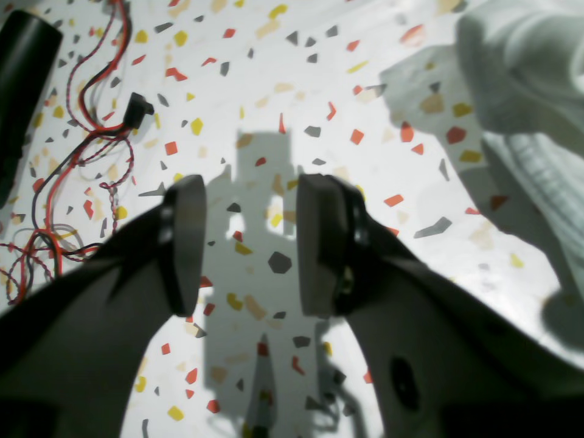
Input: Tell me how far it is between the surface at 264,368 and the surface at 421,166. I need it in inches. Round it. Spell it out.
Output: six inches
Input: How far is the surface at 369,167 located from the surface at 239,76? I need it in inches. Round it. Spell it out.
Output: four inches
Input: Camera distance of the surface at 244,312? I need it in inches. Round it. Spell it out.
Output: eight inches
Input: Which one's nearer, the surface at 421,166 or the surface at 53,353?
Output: the surface at 53,353
